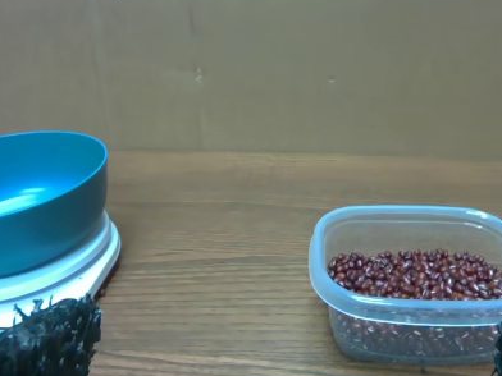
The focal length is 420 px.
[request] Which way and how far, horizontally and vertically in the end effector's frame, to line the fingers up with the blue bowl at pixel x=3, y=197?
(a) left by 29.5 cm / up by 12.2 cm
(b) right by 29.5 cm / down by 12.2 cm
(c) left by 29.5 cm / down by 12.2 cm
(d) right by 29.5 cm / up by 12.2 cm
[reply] c
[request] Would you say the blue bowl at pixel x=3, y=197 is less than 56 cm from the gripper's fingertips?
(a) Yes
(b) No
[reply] a
